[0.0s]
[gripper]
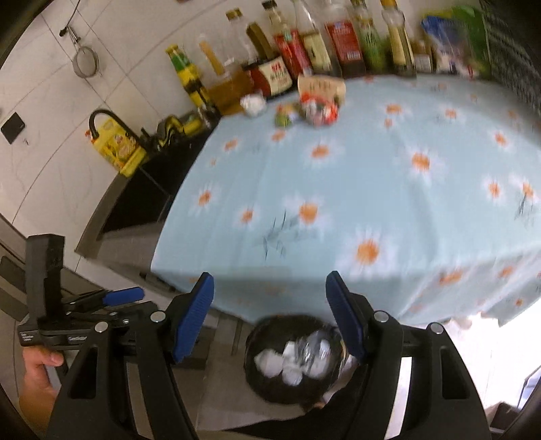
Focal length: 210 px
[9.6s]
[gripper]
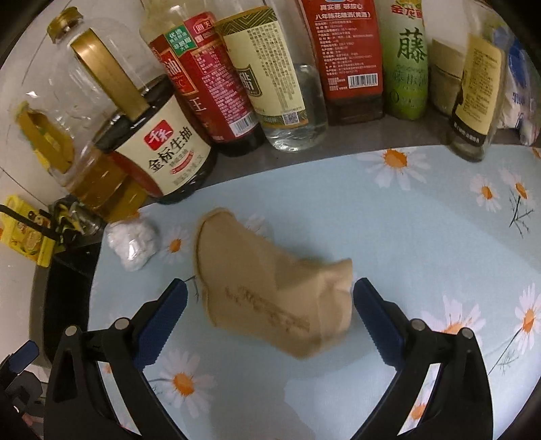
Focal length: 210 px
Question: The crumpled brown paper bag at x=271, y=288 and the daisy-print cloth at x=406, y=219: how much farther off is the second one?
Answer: 0.045m

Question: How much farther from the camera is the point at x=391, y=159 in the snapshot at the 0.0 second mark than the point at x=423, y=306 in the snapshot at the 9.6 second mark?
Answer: 0.104m

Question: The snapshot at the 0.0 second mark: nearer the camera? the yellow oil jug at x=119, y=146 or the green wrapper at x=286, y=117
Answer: The green wrapper

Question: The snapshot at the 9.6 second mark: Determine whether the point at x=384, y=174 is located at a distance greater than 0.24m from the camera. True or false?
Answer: False

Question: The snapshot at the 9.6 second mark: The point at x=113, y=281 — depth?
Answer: 0.198m

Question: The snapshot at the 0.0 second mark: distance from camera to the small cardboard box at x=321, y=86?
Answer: 0.277m

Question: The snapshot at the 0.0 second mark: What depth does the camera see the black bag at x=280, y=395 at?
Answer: 0.406m

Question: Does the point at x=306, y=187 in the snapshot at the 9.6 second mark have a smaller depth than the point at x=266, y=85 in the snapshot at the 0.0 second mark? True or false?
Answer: True

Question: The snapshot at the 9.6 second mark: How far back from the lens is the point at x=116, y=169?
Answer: 0.194m

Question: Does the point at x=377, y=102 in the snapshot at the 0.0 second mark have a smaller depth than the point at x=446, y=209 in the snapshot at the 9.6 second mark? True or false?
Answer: False

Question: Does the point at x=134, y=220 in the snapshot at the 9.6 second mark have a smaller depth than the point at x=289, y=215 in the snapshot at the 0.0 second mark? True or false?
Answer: True

